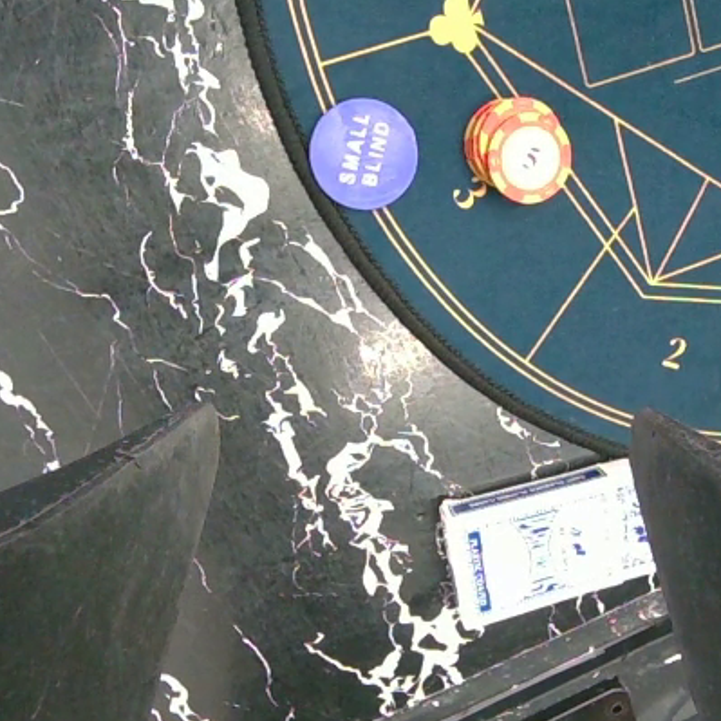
For the fingertips to be even with the blue-backed card deck, the arm must advance 2.8 inches.
Laterally, the blue-backed card deck lies away from the gripper tips by 2.2 inches right.
